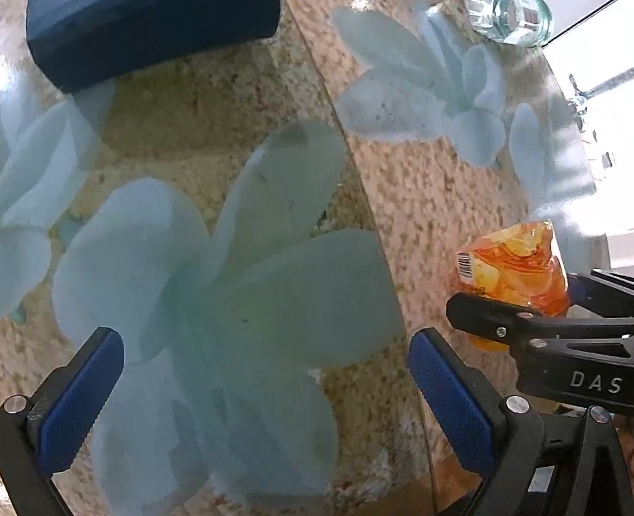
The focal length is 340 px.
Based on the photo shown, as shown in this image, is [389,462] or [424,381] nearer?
[424,381]

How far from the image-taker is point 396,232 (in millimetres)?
188

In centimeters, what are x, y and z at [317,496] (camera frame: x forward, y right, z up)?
(16.7, 0.5, -14.0)

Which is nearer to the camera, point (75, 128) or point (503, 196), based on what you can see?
point (75, 128)

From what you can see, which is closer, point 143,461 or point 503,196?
point 143,461

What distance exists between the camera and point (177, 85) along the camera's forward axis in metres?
0.151

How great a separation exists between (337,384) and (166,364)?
8.7 centimetres

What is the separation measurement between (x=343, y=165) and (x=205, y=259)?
8.7 cm

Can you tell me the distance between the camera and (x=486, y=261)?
16.5cm

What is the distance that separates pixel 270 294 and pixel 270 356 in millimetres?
31

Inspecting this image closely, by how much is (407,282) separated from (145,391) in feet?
0.487

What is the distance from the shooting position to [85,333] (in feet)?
0.432

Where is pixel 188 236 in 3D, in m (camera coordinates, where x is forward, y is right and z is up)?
(0.151, -0.059, 0.010)

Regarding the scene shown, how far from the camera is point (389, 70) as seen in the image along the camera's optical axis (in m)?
0.196

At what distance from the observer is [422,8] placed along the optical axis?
0.215 m

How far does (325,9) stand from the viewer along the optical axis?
0.184 meters

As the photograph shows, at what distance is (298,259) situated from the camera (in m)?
0.168
